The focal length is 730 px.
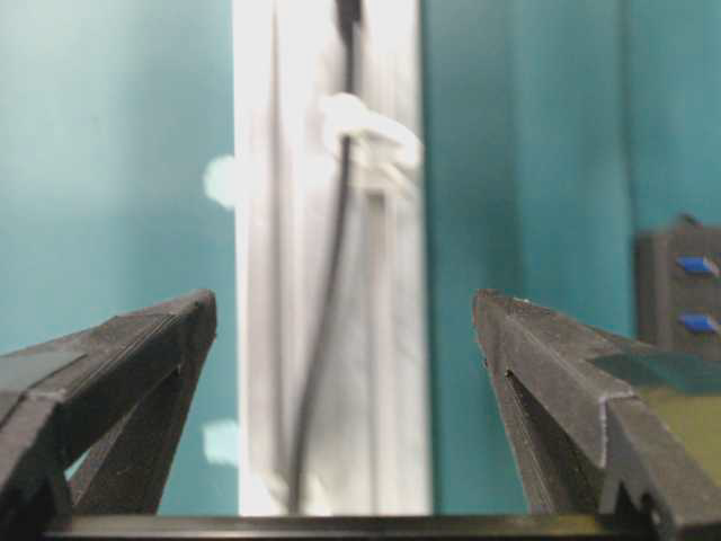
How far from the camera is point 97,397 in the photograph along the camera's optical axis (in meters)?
0.09

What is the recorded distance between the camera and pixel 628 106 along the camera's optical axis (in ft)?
0.92

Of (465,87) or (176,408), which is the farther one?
(465,87)

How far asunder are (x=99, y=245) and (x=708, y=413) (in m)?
0.21

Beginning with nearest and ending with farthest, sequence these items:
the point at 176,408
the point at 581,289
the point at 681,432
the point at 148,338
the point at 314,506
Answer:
the point at 681,432 < the point at 148,338 < the point at 176,408 < the point at 314,506 < the point at 581,289

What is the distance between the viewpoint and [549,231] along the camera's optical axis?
27.3 cm

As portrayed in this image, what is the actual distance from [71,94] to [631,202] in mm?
209

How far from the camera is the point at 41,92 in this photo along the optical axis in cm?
25.5

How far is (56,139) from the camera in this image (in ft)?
0.83

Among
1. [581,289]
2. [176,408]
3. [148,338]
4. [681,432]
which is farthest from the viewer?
[581,289]

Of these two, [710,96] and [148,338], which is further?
[710,96]

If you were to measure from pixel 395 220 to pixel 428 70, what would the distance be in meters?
0.06

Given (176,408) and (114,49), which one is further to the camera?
(114,49)

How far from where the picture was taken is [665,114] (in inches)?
11.16

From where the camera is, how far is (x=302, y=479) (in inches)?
9.42

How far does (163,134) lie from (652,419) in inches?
8.46

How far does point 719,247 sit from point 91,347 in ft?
0.77

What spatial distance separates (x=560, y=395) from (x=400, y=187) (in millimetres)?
153

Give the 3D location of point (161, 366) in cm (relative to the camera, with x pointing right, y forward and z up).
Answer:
(-3.1, 11.8, -1.4)

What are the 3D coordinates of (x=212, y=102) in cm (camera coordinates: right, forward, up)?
(-5.1, 26.2, 6.4)

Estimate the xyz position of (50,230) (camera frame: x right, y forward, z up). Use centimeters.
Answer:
(-10.5, 25.2, 1.7)

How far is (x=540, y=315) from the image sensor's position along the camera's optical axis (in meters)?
0.13

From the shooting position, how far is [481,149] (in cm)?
27.2
